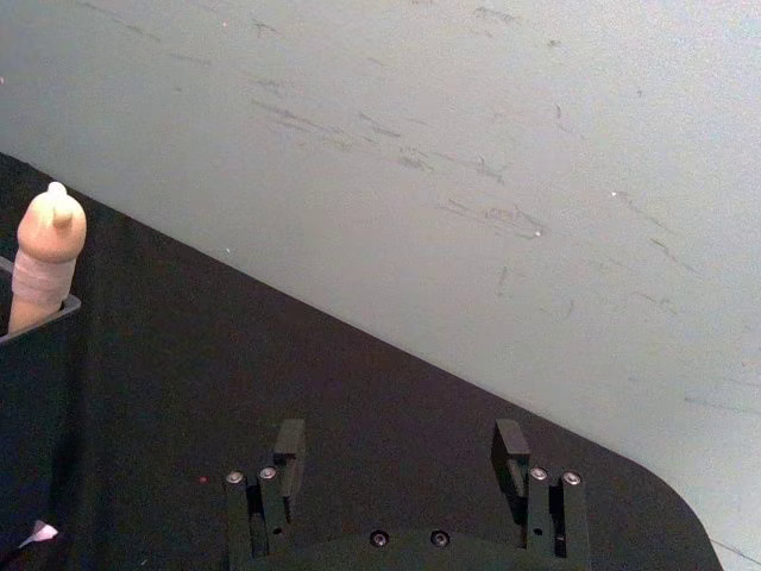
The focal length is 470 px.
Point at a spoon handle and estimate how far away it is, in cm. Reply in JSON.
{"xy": [48, 252], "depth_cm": 13.7}
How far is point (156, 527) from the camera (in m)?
0.234
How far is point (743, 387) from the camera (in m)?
0.382
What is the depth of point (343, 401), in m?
0.360
